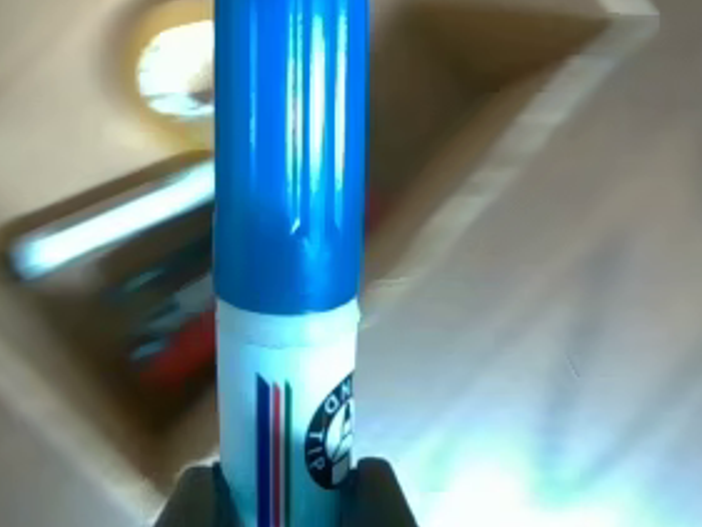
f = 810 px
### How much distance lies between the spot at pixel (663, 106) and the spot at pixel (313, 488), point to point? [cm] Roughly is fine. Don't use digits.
Thirty-one centimetres

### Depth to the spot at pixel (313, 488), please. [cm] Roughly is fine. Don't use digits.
Eight centimetres

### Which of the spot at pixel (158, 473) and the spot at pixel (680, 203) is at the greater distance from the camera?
The spot at pixel (680, 203)

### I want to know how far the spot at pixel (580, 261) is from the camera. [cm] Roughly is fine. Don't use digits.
Thirty-four centimetres

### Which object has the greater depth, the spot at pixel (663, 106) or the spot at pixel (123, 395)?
The spot at pixel (663, 106)

